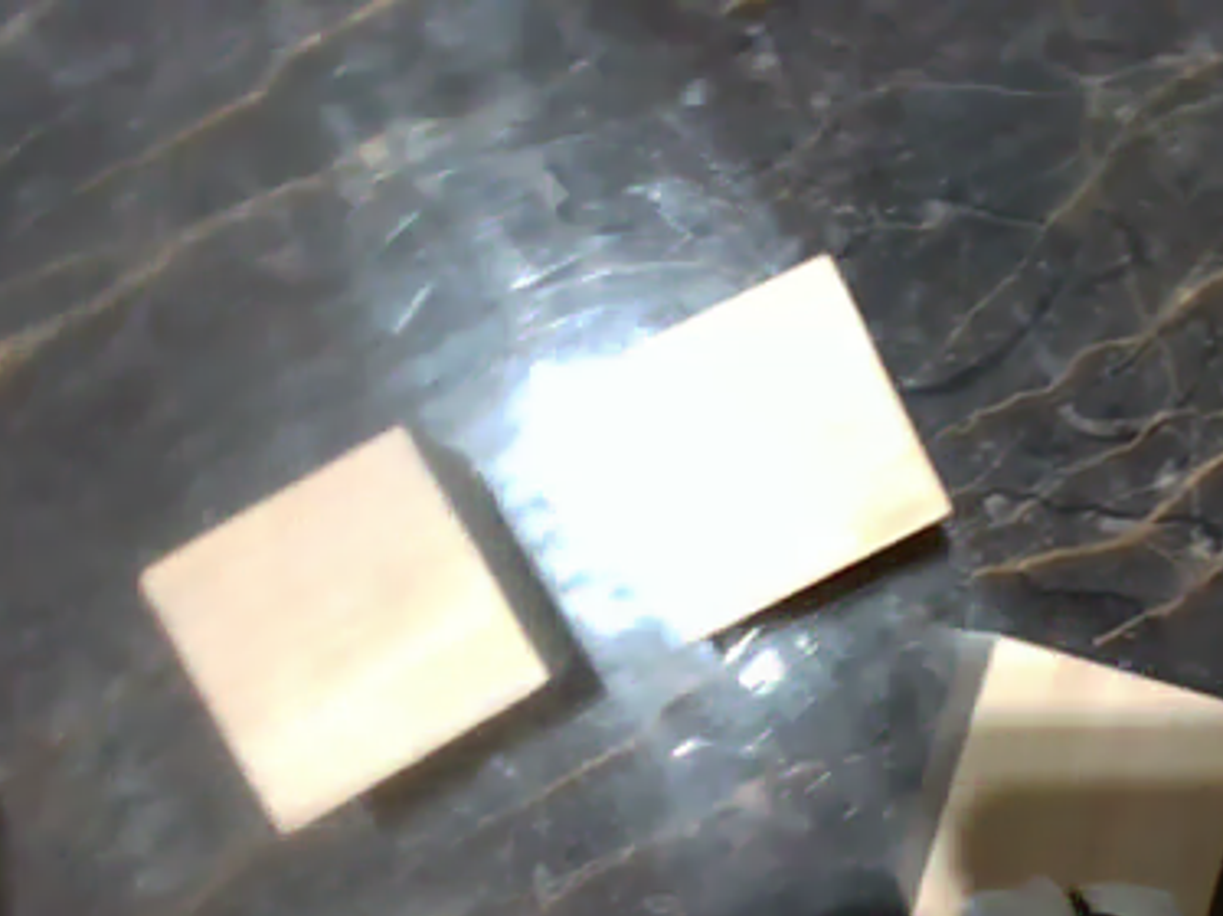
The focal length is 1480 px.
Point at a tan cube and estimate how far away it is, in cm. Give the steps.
Position in the image: (358, 619)
Edge pixels: (284, 488), (432, 751)
Apparent span = √((432 - 284)² + (751 - 488)²) = 302 px
Actual span ≈ 4.6 cm
Depth = focal length × actual span / apparent span = 1480 × 4.6 / 302 = 22.5 cm
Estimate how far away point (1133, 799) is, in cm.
23.0
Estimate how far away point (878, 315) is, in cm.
28.2
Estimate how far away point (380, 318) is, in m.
0.278
